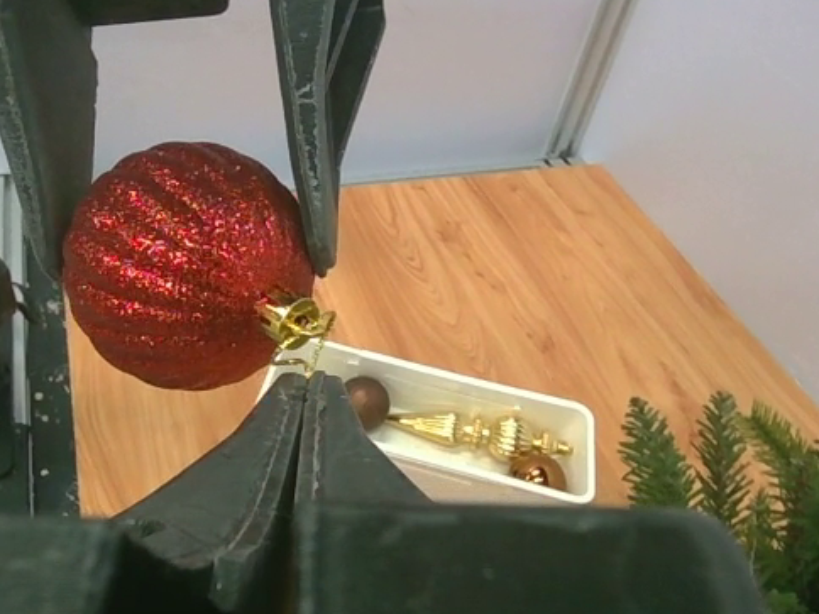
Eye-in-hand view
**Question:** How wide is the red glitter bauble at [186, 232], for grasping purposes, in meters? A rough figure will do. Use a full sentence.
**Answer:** The red glitter bauble at [186, 232] measures 0.05 m across.

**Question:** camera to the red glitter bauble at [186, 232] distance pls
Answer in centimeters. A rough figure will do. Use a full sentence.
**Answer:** The range from the camera to the red glitter bauble at [186, 232] is 15 cm.

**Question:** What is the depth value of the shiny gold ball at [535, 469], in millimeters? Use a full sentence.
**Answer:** From the lens, the shiny gold ball at [535, 469] is about 587 mm away.

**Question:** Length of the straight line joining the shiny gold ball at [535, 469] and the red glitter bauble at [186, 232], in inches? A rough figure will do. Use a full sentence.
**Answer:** The straight-line distance between the shiny gold ball at [535, 469] and the red glitter bauble at [186, 232] is 20 in.

